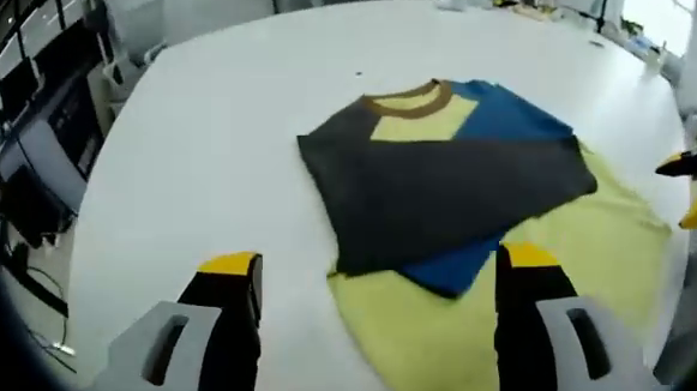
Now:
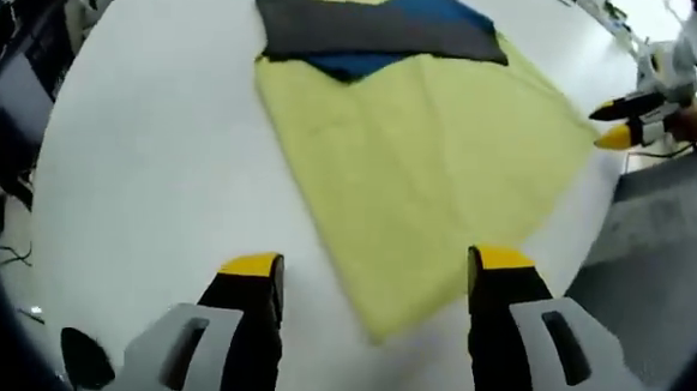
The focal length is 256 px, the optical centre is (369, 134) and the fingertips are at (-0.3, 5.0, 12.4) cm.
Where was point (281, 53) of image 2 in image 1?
[360, 263]
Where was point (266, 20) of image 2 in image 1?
[321, 190]
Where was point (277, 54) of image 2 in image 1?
[356, 266]
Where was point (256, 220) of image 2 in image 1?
out of view
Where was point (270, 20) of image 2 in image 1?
[327, 189]
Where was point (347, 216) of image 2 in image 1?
out of view
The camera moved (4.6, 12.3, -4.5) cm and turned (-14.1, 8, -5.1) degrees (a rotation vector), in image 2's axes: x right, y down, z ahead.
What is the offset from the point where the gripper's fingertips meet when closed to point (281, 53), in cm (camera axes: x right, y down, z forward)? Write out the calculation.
Match in image 1: (360, 263)
Lens distortion: too large to triangulate
Depth ≈ 21.9 cm
Right of the camera ≈ -8.2 cm
Down from the camera ≈ -7.6 cm
Offset = (right, down, depth) − fingertips = (-8.2, -7.6, 21.9) − (-0.3, 5.0, 12.4) = (-7.9, -12.6, 9.5) cm
Between the fingers? no
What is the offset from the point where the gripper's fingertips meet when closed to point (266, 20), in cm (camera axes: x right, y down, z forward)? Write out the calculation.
Match in image 1: (321, 190)
Lens distortion: too large to triangulate
Depth ≈ 25.5 cm
Right of the camera ≈ -11.8 cm
Down from the camera ≈ -13.1 cm
Offset = (right, down, depth) − fingertips = (-11.8, -13.1, 25.5) − (-0.3, 5.0, 12.4) = (-11.5, -18.1, 13.1) cm
Between the fingers? no
